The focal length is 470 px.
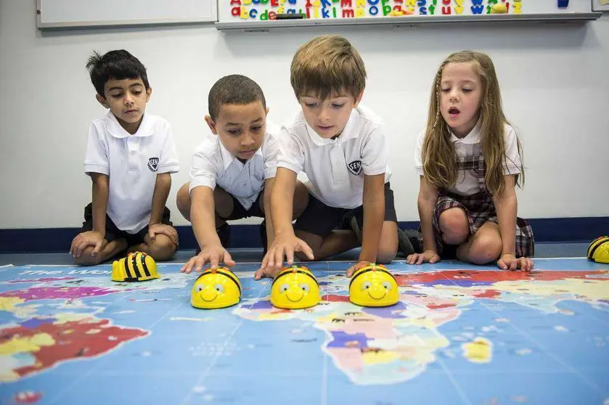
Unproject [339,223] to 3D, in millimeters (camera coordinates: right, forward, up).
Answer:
(133, 1793, -79)

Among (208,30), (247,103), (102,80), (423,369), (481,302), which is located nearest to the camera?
(423,369)

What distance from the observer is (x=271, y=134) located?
5.08 ft

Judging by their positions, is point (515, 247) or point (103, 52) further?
point (103, 52)

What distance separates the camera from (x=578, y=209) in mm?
2188

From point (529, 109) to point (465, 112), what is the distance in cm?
84

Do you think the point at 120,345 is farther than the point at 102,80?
No

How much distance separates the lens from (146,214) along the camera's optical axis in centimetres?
192

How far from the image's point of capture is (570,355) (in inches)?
27.2

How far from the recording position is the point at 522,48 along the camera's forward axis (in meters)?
2.13

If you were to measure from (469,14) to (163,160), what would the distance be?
4.71ft

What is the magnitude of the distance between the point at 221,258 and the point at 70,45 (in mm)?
1593

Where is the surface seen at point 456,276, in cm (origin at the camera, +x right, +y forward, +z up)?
(42, 131, -21)

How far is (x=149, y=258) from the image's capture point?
54.2 inches

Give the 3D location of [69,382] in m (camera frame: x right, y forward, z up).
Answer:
(-0.32, 0.63, -0.24)

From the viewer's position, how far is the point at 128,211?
186 centimetres

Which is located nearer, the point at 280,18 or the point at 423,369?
the point at 423,369

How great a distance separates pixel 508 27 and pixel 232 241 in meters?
1.58

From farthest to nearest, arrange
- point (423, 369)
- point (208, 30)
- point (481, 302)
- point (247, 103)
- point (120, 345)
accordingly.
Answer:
point (208, 30)
point (247, 103)
point (481, 302)
point (120, 345)
point (423, 369)

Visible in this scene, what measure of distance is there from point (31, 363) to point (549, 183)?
2168 mm

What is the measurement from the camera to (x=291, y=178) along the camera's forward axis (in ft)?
4.33

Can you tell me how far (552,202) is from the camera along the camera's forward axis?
2191 millimetres

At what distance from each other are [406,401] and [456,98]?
1.15m
